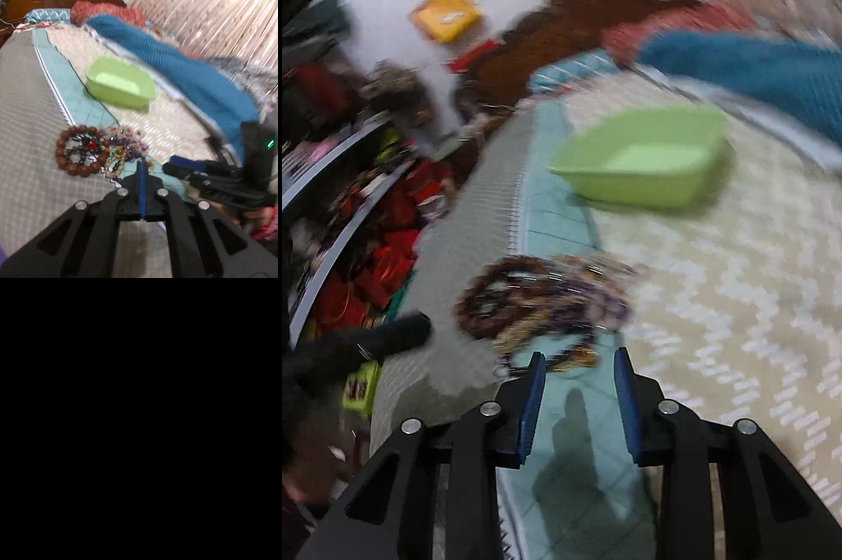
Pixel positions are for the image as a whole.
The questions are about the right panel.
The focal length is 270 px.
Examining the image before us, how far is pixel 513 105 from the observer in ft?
4.177

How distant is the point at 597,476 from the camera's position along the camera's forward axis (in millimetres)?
112

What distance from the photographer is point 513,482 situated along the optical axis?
0.416ft

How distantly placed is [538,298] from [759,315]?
160 millimetres

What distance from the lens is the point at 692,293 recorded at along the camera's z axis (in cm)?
15.7

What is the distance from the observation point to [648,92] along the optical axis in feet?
1.716

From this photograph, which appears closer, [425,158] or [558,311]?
[558,311]

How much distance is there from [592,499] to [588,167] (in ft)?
1.098

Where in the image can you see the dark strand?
(563, 360)

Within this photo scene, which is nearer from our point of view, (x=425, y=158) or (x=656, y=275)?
(x=656, y=275)

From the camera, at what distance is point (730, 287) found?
146 millimetres

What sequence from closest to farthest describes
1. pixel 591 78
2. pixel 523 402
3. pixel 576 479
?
pixel 523 402, pixel 576 479, pixel 591 78

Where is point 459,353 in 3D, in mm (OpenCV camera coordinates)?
(-93, 64, 217)

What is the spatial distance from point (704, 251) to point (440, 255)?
33.7 centimetres

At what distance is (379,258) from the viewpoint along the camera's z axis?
1.077 metres

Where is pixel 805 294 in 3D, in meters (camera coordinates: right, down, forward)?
(0.153, 0.007, 0.114)

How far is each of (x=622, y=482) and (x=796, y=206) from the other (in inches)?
9.83

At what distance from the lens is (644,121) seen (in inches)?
11.74
